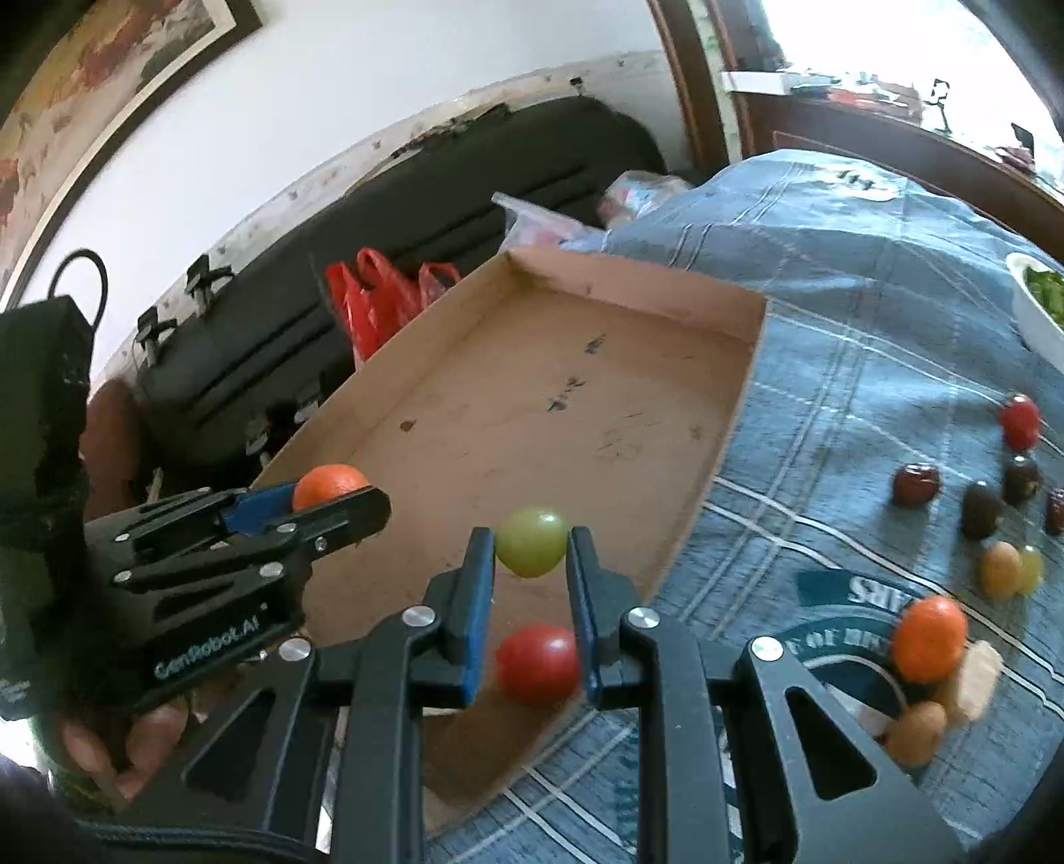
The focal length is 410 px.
Input: width of the green grape at pixel (530, 541)?
A. 2.2cm
B. 0.5cm
C. 0.3cm
D. 1.1cm
Output: A.
Input: Which is nearer to the camera, would you say: the shallow cardboard tray at pixel (578, 385) or the red tomato at pixel (537, 664)?
A. the shallow cardboard tray
B. the red tomato
Output: B.
Input: How far does the camera sit from the blue plaid cloth at pixel (844, 406)?
A. 59.0cm
B. 32.1cm
C. 17.4cm
Output: C.
Input: What's the distance to the green grape at pixel (530, 541) from the camera position?
A. 22.6cm
B. 11.7cm
Output: B.
